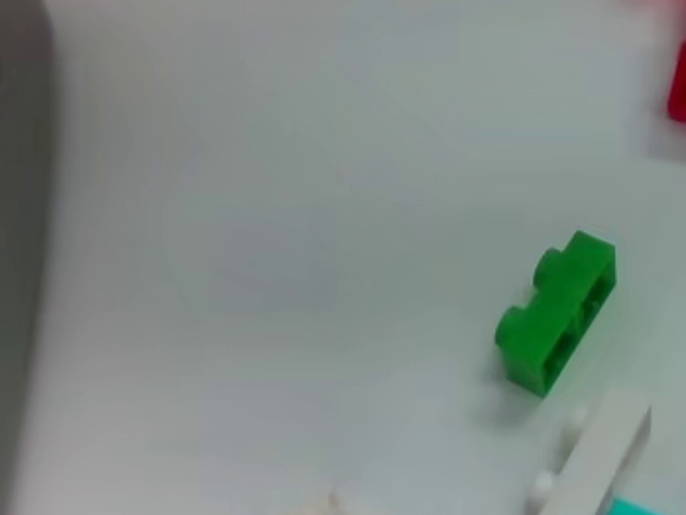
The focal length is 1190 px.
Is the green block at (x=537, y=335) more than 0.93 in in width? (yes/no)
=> No.
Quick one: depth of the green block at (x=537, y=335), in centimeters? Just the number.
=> 24.0
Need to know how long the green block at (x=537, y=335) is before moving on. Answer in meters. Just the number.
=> 0.034
